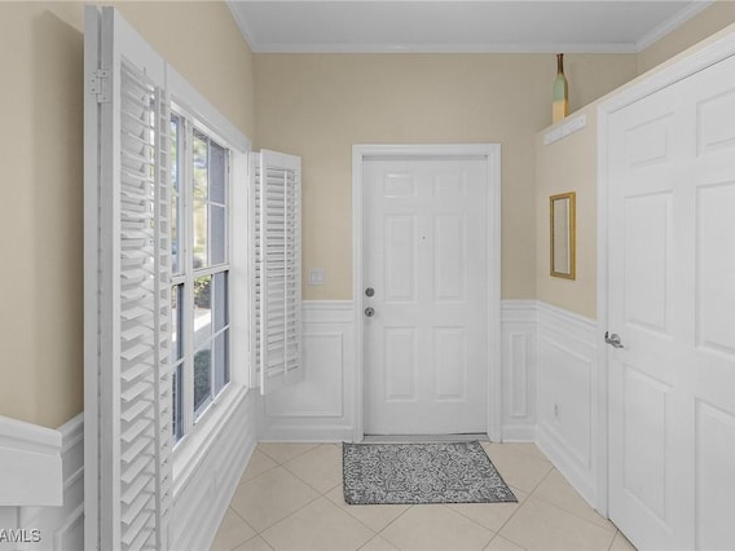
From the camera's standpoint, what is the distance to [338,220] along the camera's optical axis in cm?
319

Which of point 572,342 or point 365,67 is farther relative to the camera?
point 365,67

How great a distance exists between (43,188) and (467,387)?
291 centimetres

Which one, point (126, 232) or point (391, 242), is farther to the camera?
point (391, 242)

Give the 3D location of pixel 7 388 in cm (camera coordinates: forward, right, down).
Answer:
(91, -73, 23)

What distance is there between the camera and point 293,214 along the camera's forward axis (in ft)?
9.94

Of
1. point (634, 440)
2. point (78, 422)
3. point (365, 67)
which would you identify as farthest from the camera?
point (365, 67)

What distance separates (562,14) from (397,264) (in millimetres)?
1855

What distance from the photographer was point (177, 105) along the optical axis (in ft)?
5.86

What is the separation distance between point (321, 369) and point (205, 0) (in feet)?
7.56

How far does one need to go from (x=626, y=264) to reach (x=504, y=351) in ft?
4.12

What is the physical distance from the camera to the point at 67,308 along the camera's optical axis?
1.11 meters

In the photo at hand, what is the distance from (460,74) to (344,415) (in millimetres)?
2546

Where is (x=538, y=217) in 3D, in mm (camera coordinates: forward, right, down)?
(3157, 1185, -398)

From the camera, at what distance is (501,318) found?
127 inches

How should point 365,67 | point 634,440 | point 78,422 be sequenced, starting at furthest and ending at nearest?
1. point 365,67
2. point 634,440
3. point 78,422

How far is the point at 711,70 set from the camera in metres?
1.64

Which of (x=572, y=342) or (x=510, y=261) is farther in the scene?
(x=510, y=261)

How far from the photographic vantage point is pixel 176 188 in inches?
75.0

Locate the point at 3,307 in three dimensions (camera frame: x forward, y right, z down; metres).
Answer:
(0.90, -0.73, 0.06)

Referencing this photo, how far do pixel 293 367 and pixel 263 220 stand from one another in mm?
1004

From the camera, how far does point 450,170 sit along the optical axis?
3.26 meters

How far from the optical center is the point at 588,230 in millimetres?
2484
